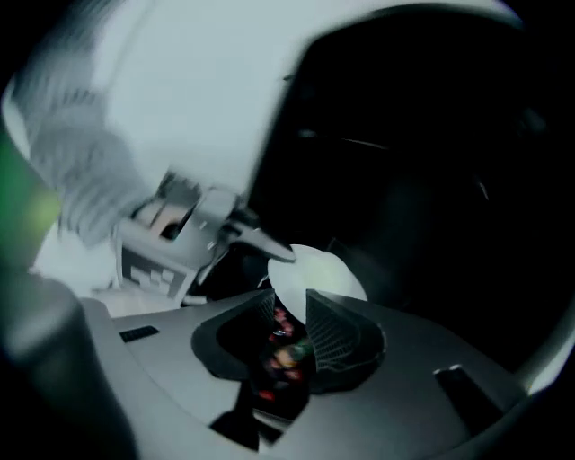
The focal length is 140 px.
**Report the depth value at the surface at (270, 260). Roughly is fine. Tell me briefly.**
Depth: 15 cm.

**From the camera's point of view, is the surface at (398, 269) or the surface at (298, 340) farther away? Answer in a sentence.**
The farther one is the surface at (298, 340).

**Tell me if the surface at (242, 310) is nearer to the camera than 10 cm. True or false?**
true

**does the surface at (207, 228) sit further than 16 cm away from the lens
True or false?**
false

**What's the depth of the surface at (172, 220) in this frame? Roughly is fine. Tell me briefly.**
Estimated at 8 cm.

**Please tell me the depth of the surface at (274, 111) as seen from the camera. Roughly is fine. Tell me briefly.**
15 cm.

